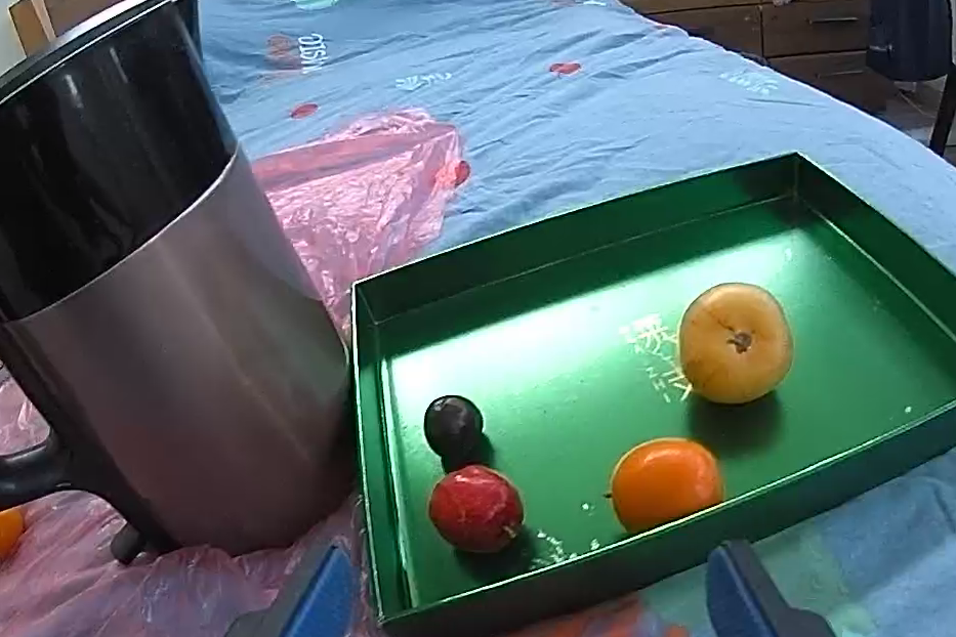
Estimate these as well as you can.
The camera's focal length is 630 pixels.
If the red fruit @ 475,509 were moved slightly rightward in the frame, would it get farther from the yellow round fruit @ 732,333 in the image?
A) yes
B) no
=> B
If a laser pointer's dot moved from the red fruit @ 475,509 to the yellow round fruit @ 732,333 on a screen displaying this picture, would it travel left or right?
A) right
B) left
=> A
